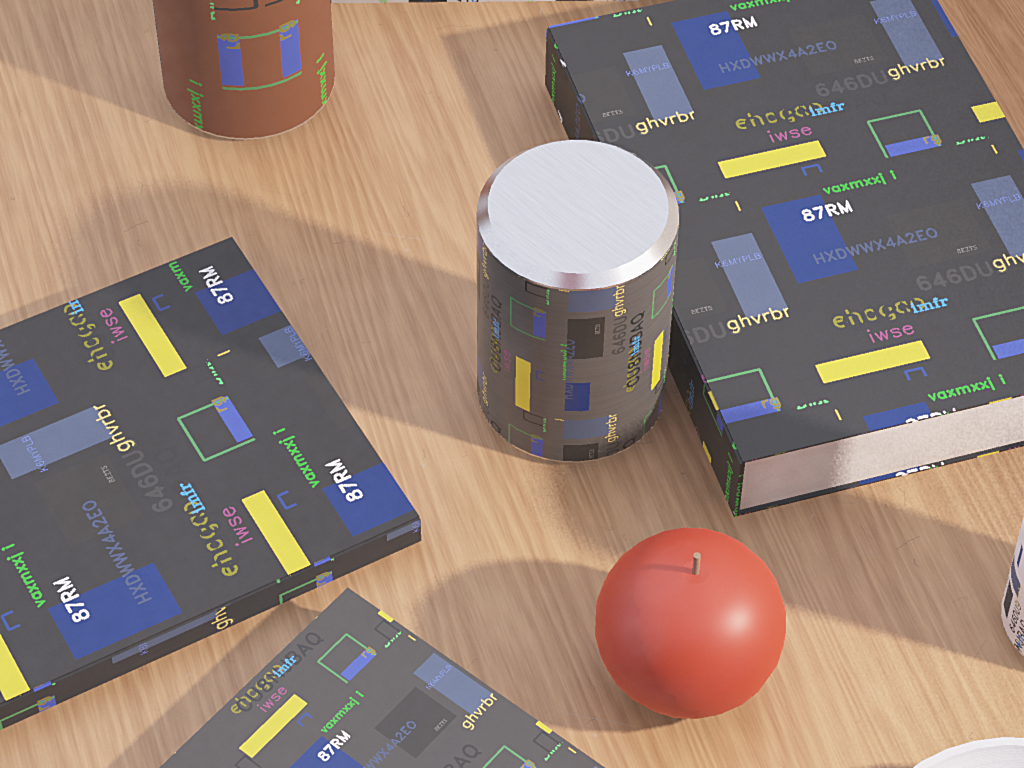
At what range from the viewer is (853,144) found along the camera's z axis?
3.700 feet

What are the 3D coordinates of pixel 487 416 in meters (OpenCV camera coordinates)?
(-0.010, 0.013, 1.072)

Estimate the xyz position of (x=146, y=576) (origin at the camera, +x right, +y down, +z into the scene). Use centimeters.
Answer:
(-13.5, 7.1, 101.4)

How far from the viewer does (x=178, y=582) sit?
3.321 ft

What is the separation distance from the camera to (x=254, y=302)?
1.098 metres

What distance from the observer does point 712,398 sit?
1045mm

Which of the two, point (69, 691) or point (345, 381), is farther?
point (345, 381)

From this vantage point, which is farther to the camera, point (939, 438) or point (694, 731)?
point (939, 438)

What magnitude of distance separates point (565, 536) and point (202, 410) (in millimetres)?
149

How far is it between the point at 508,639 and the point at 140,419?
16.9cm

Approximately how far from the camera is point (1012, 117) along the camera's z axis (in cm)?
215.3

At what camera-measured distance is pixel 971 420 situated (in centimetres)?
105.2

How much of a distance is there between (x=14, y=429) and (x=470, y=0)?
308mm

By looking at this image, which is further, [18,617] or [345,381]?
[345,381]

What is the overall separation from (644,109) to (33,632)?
0.337m

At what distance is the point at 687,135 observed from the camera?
44.50 inches

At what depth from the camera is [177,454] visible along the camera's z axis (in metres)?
1.049
